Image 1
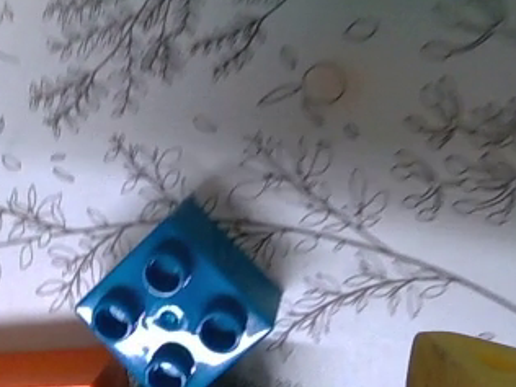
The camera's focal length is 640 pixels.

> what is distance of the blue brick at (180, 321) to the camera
13.5 cm
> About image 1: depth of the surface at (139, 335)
13.7 cm
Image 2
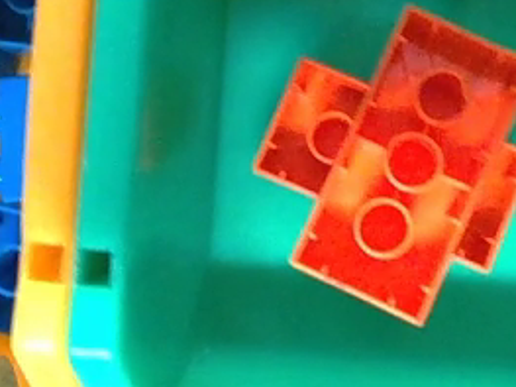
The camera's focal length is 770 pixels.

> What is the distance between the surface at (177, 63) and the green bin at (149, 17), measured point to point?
2.3 cm
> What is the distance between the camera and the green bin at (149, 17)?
14.5 cm
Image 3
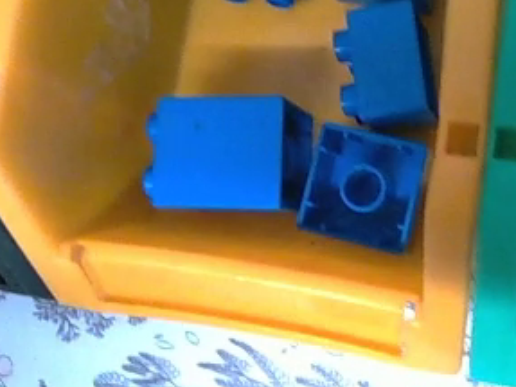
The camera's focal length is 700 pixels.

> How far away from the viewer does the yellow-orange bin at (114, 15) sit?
20.6 cm
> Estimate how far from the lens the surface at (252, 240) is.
20.1 cm
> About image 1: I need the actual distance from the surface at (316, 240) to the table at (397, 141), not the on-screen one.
2.9 cm
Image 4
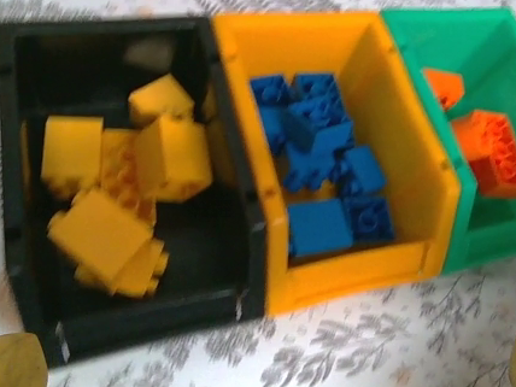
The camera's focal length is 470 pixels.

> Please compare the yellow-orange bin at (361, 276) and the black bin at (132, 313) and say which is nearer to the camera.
the black bin
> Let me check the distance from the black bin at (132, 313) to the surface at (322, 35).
21.4 cm
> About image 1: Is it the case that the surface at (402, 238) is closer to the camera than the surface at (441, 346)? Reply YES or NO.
NO
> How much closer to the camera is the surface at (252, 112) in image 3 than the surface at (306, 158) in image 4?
10.9 cm
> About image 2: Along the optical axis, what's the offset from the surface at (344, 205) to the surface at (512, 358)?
3.5 cm
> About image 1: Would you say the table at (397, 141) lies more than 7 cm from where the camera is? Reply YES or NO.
YES
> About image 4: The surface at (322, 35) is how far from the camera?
31.6 cm
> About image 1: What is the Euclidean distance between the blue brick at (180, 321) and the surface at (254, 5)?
6.9 cm
